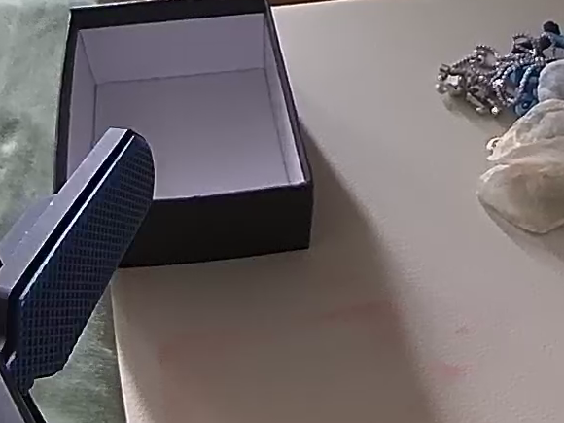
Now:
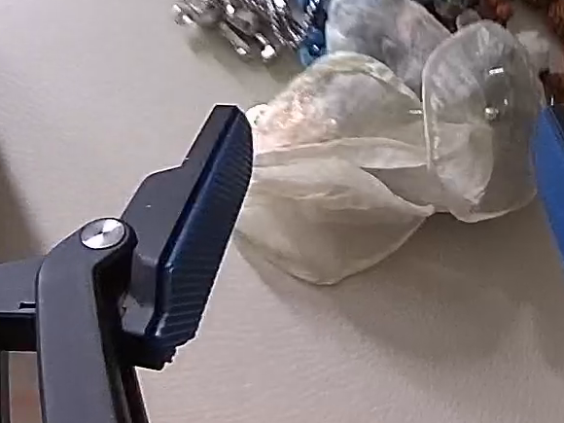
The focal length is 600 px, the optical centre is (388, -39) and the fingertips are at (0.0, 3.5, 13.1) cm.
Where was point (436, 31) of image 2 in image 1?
out of view
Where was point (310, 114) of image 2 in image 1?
[533, 134]
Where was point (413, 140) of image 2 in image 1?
out of view
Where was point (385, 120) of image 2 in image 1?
out of view
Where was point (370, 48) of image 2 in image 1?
out of view
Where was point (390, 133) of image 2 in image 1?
out of view
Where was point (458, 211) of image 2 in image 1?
out of view
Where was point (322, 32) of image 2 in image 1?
[531, 93]
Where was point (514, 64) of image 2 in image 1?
out of view
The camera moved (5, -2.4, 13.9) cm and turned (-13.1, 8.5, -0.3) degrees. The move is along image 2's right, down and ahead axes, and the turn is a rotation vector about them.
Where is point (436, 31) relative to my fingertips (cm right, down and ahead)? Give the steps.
Same point in image 1: out of view, so can't triangulate
Estimated depth ≈ 17.0 cm
Right of the camera = (x - centre x) · depth / focal length = (436 - 388) · 17.0 / 600 = 1.4 cm
Down from the camera = (y - centre y) · depth / focal length = (31 - (-39)) · 17.0 / 600 = 2.0 cm
Offset = (right, down, depth) - fingertips = (1.4, 2.0, 17.0) - (0.0, 3.5, 13.1) = (1.4, -1.5, 3.9) cm
Is that point where the fingertips would close? no
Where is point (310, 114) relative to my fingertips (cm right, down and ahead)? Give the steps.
Same point in image 1: (533, 134)
Lens distortion: too large to triangulate
Estimated depth ≈ 16.5 cm
Right of the camera = (x - centre x) · depth / focal length = (310 - 388) · 16.5 / 600 = -2.1 cm
Down from the camera = (y - centre y) · depth / focal length = (114 - (-39)) · 16.5 / 600 = 4.2 cm
Offset = (right, down, depth) - fingertips = (-2.1, 4.2, 16.5) - (0.0, 3.5, 13.1) = (-2.1, 0.7, 3.4) cm
Is that point where the fingertips would close? no
